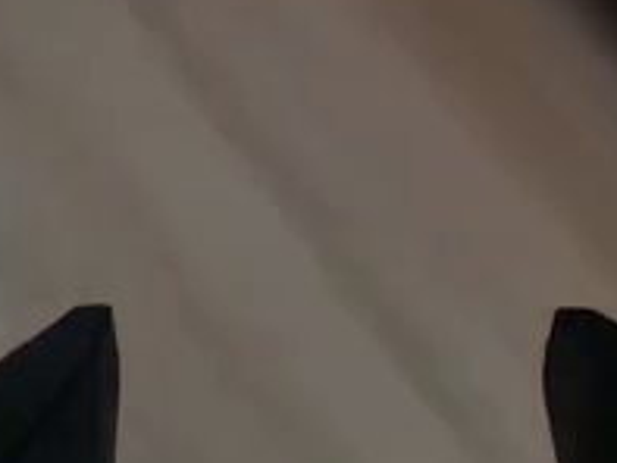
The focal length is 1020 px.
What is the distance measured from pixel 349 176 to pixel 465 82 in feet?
0.147

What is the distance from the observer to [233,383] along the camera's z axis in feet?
0.596

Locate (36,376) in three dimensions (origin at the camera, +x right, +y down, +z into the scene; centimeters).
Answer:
(-2.3, 1.2, 8.5)

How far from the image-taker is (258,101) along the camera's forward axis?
0.207 m

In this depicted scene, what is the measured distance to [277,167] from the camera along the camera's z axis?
204mm

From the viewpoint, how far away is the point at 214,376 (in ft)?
0.591

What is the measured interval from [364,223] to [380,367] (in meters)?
0.030

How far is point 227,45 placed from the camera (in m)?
0.209

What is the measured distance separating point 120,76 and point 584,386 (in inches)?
4.79

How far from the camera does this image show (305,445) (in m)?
0.184

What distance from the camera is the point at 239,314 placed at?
0.187 m

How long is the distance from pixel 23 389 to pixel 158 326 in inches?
3.80

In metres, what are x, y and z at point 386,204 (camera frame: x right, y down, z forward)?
(0.016, -0.006, 0.213)

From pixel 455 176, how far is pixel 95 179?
0.082 metres

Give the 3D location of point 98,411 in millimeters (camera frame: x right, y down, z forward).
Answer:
(-19, 16, 94)

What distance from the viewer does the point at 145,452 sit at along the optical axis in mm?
169

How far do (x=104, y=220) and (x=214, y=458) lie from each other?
46 millimetres

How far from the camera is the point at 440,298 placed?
0.693 feet
